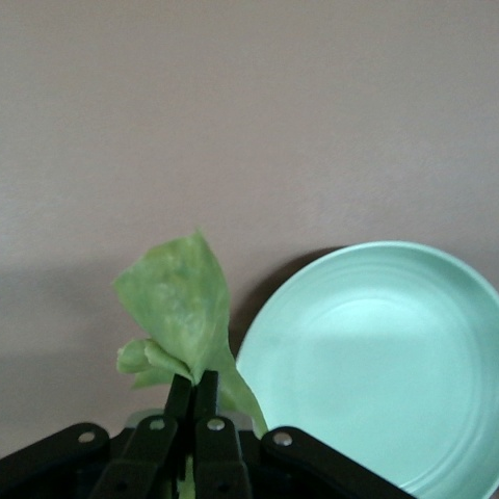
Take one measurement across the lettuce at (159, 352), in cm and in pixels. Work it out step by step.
Physical size ≈ 4.6 cm
Edge pixels: (116, 365), (227, 334)
Size in pixels = √((227 - 116)² + (365 - 334)²) = 115 px
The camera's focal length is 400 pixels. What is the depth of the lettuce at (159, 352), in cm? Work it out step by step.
Distance = focal length · physical size / size in pixels = 400 · 4.6 / 115 = 16.0 cm
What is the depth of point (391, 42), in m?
0.279
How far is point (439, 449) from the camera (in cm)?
27.4
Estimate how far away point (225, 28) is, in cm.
26.6
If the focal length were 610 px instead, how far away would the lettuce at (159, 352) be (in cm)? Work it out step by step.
Distance = focal length · physical size / size in pixels = 610 · 4.6 / 115 = 24.4 cm
